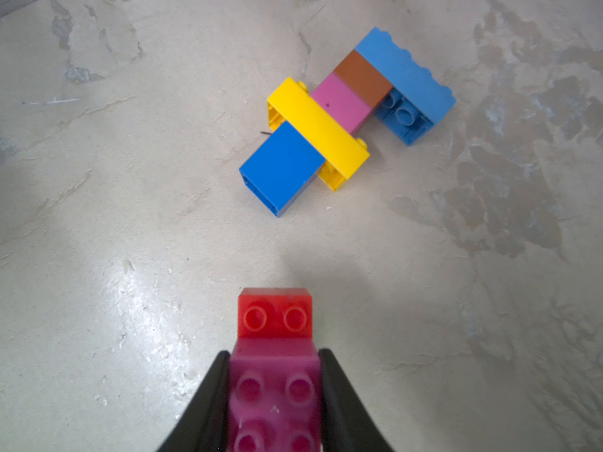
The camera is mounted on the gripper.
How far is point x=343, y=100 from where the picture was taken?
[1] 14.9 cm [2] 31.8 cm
[1] 14.9 cm
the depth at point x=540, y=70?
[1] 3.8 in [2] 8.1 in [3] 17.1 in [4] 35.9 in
[2] 8.1 in
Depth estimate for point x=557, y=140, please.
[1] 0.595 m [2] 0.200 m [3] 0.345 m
[2] 0.200 m
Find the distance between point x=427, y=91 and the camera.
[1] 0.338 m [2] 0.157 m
[2] 0.157 m
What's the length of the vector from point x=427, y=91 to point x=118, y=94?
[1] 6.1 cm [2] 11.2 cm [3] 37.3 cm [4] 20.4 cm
[4] 20.4 cm
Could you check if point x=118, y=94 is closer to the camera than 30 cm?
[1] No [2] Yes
[2] Yes
